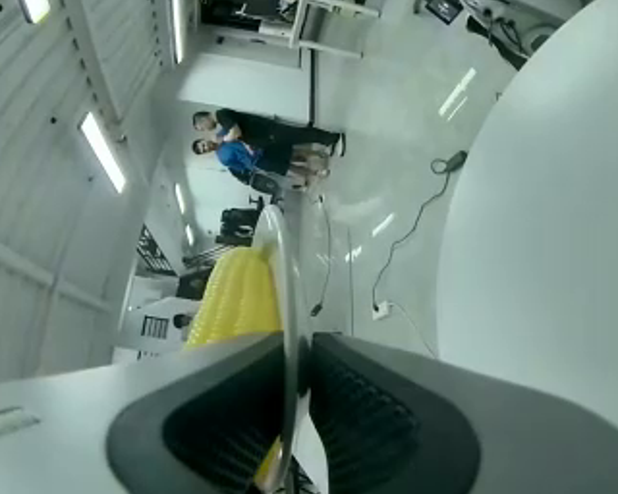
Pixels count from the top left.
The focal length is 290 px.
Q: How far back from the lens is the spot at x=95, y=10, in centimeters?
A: about 182.1 cm
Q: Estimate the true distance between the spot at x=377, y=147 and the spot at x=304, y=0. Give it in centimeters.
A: about 137.9 cm
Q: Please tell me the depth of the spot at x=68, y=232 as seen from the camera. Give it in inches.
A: about 99.4 in
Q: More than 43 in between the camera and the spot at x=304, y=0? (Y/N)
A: Y
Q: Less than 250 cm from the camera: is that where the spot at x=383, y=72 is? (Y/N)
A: Y
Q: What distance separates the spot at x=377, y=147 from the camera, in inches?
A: about 79.4 in
